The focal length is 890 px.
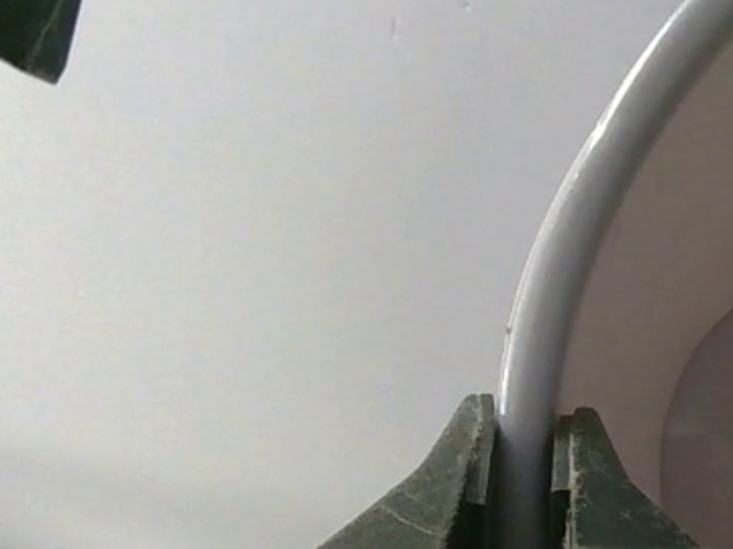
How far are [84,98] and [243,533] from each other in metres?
0.345

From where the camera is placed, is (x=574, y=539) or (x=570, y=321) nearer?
(x=574, y=539)

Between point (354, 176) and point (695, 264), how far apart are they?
47.8 cm

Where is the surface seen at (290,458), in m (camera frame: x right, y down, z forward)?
(-0.054, 0.139, 0.694)

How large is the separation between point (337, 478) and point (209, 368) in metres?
0.128

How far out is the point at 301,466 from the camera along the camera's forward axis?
27.21 inches

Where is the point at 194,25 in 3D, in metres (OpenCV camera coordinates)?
(-0.113, -0.171, 0.663)

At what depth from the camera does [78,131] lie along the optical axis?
715 mm

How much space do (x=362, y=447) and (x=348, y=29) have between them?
0.970ft

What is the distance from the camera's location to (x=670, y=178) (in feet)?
0.487

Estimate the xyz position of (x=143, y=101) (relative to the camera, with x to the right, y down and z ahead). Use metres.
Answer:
(-0.152, -0.122, 0.689)

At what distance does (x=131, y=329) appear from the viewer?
0.729 meters

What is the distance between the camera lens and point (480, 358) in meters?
0.618

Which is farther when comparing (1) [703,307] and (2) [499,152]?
(2) [499,152]

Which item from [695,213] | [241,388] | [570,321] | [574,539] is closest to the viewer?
[574,539]

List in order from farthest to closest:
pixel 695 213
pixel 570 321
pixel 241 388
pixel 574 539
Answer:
1. pixel 241 388
2. pixel 695 213
3. pixel 570 321
4. pixel 574 539

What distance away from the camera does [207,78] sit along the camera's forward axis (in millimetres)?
666

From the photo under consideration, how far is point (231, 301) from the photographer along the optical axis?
2.264ft

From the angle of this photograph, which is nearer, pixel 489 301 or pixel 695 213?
pixel 695 213

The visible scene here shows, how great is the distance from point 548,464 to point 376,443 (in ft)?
1.815

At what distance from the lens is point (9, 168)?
0.744 meters

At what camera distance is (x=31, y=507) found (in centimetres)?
79.9

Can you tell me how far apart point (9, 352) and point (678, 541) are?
2.494ft
